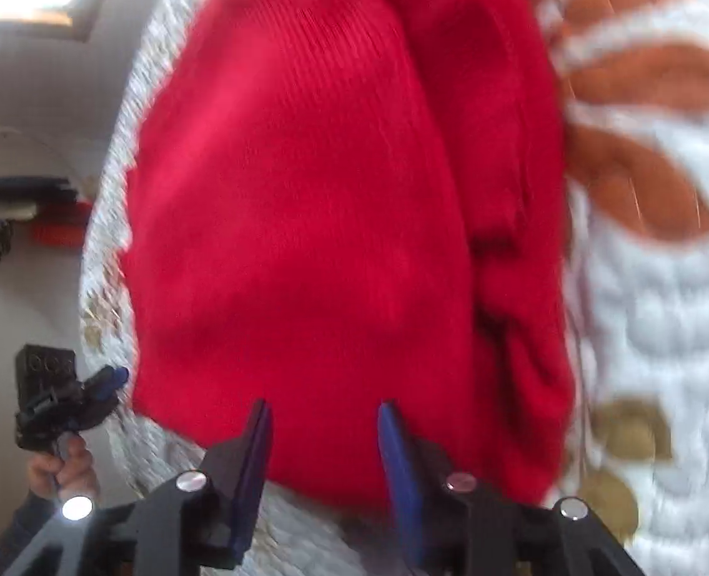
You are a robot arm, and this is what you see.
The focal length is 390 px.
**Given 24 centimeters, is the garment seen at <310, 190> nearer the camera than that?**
Yes.

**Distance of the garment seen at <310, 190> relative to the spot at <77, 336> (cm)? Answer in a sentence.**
The estimated distance from the garment seen at <310, 190> to the spot at <77, 336> is 246.9 centimeters.

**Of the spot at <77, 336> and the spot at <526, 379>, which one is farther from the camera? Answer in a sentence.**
Comparing the spot at <77, 336> and the spot at <526, 379>, the more distant object is the spot at <77, 336>.

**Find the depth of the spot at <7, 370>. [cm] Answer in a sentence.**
Looking through the camera, the spot at <7, 370> is about 148.7 centimeters away.

